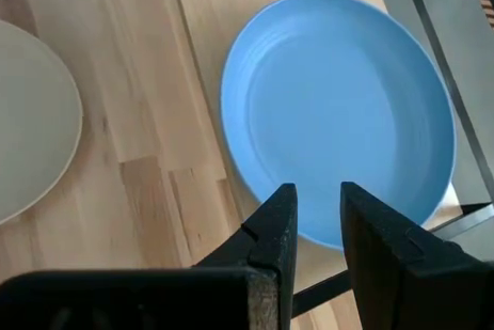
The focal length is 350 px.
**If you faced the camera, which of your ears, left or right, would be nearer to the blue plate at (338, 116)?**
left

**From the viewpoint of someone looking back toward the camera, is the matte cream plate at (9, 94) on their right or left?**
right

